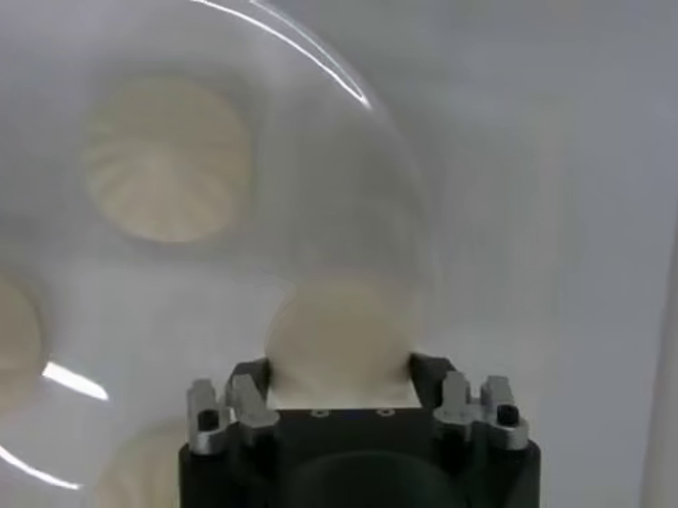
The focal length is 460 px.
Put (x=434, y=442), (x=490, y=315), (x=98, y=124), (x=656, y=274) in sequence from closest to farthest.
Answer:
1. (x=434, y=442)
2. (x=98, y=124)
3. (x=490, y=315)
4. (x=656, y=274)

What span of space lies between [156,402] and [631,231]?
32.7 centimetres

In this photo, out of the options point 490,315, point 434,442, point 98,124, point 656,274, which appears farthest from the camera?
point 656,274

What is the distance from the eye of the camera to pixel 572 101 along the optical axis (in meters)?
0.30

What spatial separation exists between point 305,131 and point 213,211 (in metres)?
0.07

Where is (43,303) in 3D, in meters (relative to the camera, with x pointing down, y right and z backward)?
(0.024, -0.147, -0.218)

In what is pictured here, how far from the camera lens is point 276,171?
0.25 meters

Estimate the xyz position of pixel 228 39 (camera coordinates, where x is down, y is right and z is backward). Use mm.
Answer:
(-109, -56, -230)

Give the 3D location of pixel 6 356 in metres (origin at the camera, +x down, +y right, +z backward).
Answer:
(0.049, -0.158, -0.206)

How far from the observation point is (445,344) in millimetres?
285

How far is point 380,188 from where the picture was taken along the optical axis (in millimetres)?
261

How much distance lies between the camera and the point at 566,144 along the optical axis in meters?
0.30

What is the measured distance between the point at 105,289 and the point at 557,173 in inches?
11.08

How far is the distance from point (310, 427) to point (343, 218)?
0.13m

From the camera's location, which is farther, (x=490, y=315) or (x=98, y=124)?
(x=490, y=315)

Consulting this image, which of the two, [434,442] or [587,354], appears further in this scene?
[587,354]

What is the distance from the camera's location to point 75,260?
8.72 inches

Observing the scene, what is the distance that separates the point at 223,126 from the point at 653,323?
324 millimetres

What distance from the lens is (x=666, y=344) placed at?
33.5cm

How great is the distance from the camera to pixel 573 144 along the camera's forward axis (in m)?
0.30

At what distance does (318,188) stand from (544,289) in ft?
0.55

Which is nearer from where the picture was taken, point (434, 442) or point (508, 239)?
point (434, 442)

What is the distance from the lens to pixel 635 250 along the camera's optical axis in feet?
1.06
